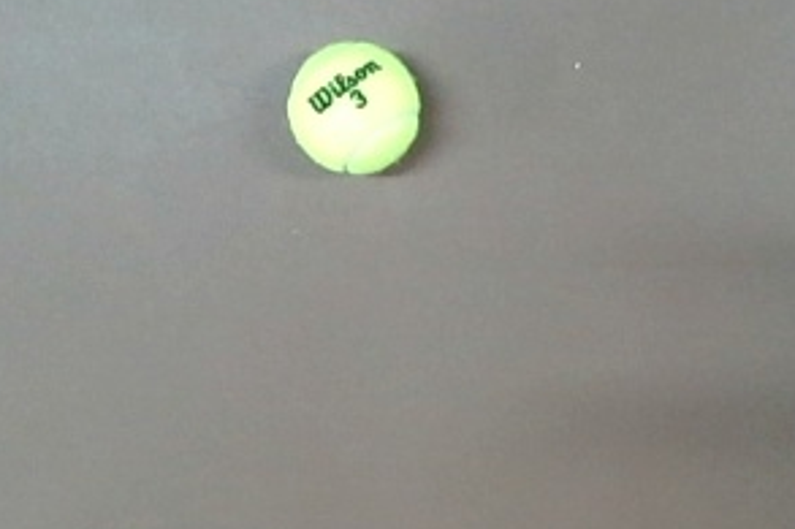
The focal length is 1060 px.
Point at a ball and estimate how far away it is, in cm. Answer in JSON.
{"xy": [356, 90], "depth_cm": 52.8}
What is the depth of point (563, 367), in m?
0.62
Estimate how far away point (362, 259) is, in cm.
60.3
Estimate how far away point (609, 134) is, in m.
0.59
